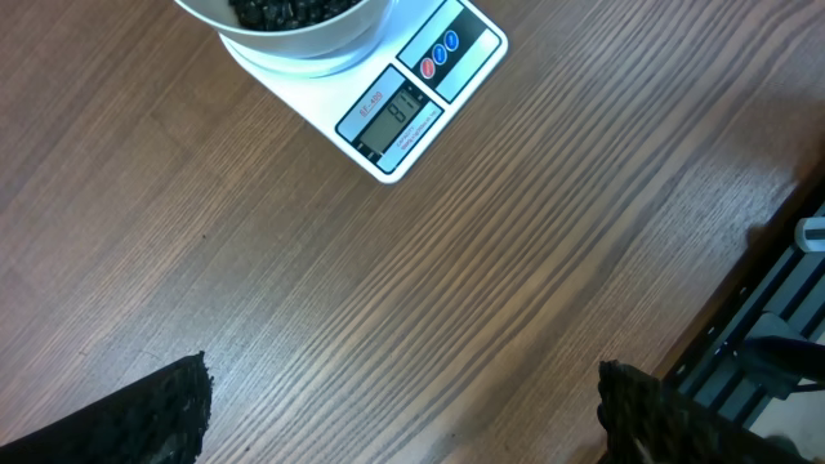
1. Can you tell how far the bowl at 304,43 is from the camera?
256 millimetres.
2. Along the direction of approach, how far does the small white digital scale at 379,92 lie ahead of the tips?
261 millimetres.
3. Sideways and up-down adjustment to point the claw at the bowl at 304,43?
Left 67 millimetres, up 64 millimetres.
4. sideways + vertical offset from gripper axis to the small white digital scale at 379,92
Left 26 millimetres, up 29 millimetres.
